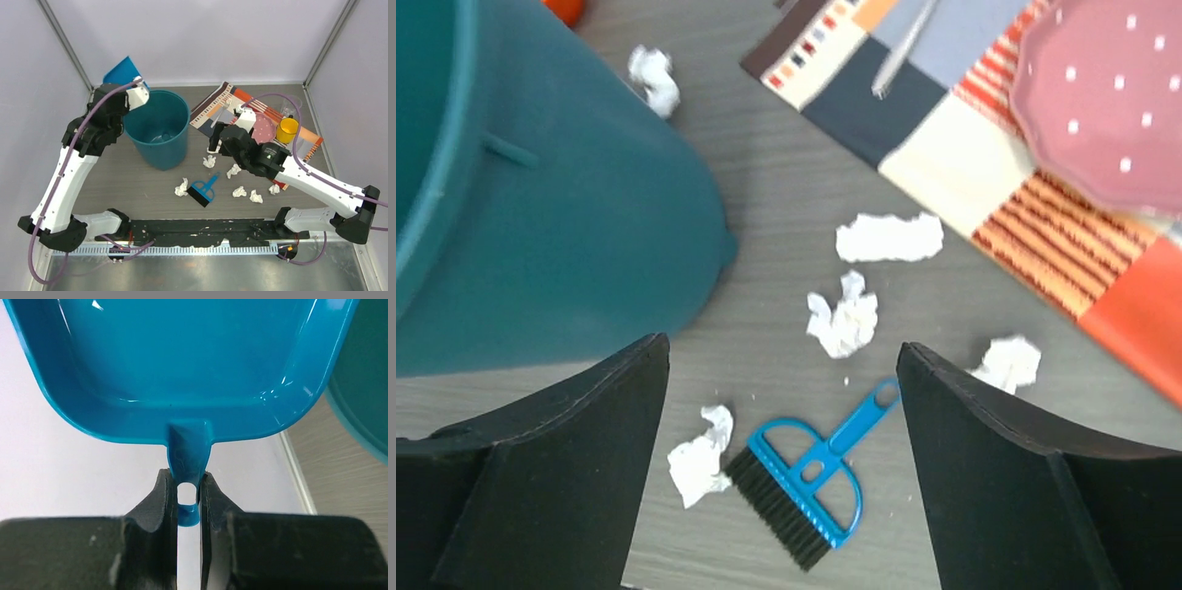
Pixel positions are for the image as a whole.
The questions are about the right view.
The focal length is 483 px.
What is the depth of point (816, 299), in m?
0.368
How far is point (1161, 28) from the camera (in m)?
0.330
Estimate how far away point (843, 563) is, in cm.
36.2
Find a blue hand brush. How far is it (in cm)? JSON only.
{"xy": [806, 472], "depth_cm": 37.9}
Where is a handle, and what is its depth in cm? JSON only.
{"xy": [855, 426], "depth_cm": 37.0}
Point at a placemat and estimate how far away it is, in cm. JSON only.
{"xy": [954, 162], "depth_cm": 37.1}
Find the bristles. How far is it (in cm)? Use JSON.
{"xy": [780, 509], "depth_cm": 37.8}
